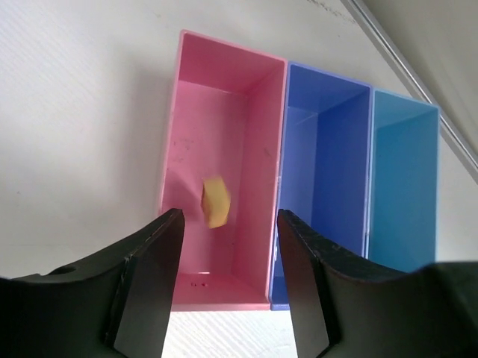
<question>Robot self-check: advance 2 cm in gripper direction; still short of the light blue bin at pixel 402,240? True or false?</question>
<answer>true</answer>
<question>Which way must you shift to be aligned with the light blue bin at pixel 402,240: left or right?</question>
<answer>Pretty sure it's right.</answer>
